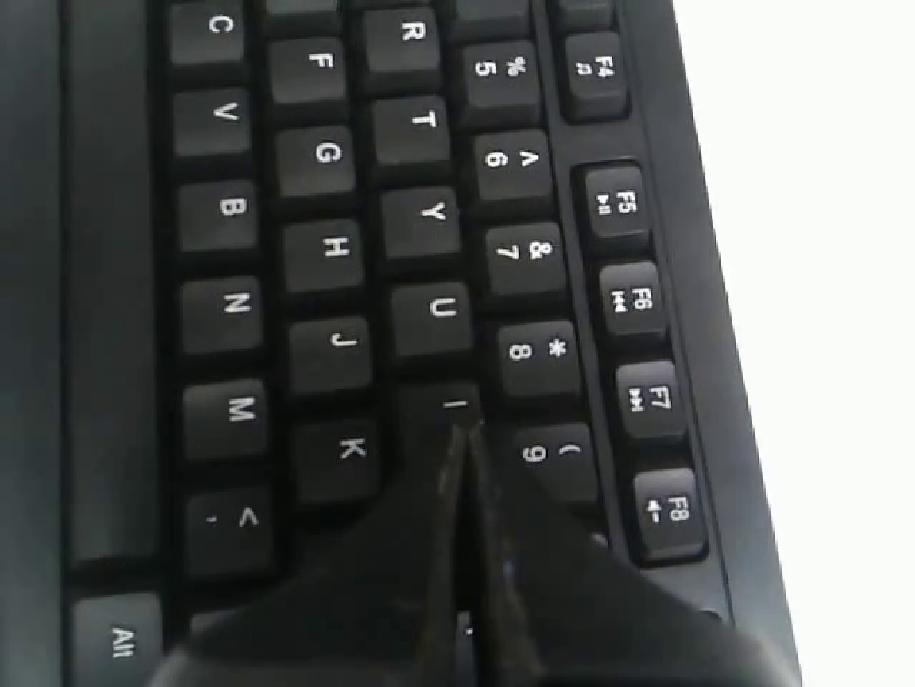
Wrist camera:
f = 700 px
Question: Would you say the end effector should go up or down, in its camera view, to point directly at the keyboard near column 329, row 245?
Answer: Up

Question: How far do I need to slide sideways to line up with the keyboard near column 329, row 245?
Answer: Left: 2.5 cm

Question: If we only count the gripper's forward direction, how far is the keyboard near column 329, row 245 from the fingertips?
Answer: 2.9 cm

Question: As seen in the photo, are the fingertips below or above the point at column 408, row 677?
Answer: Above

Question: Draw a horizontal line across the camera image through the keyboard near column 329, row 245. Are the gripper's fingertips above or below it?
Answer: Below

